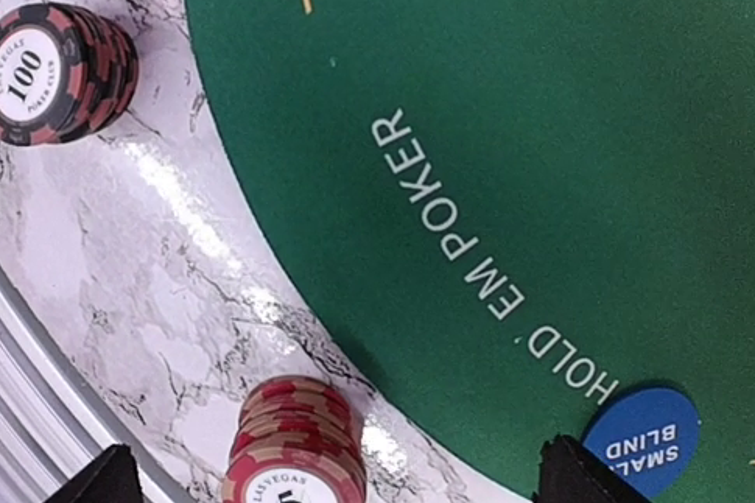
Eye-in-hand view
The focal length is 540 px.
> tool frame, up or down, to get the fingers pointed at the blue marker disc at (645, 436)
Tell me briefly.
Go down.
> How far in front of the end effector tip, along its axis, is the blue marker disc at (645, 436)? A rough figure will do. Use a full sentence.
The blue marker disc at (645, 436) lies ahead of the gripper tips, along the gripper axis, by 4 cm.
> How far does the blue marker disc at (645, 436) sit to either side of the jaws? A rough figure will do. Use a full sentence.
The TCP must translate sideways to align with the blue marker disc at (645, 436), by 11 cm right.
